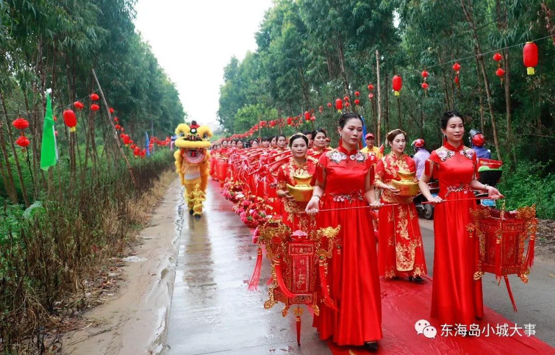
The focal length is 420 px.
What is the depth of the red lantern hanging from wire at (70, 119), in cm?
709.0
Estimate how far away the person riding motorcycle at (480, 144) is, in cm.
553.1
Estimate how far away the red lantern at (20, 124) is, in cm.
608.6
